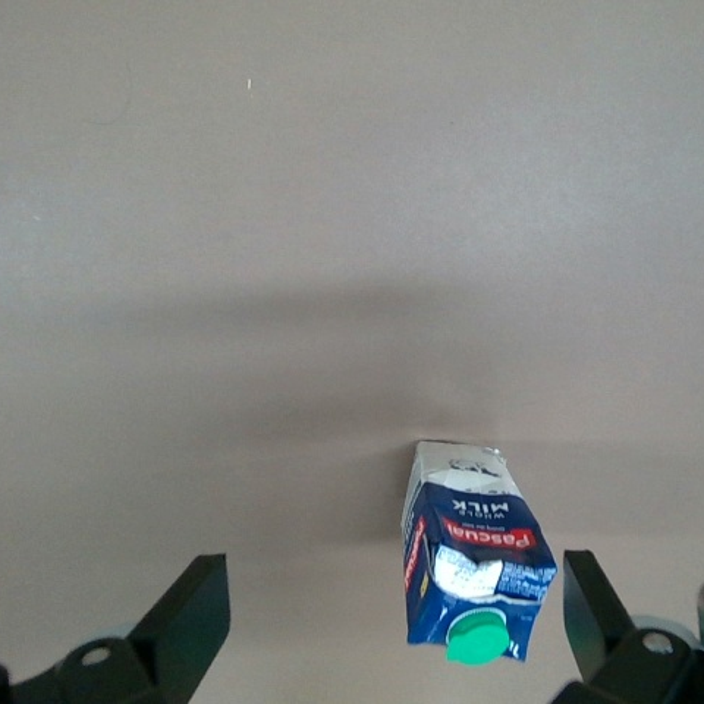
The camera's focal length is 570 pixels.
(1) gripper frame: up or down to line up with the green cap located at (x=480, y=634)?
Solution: Move down.
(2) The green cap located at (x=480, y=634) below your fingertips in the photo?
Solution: Yes.
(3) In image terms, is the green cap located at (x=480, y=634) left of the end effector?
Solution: no
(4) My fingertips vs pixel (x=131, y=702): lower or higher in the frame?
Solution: In the frame, the fingertips appear higher than pixel (x=131, y=702).
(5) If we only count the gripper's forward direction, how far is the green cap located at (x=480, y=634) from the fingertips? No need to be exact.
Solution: 5 in ahead.
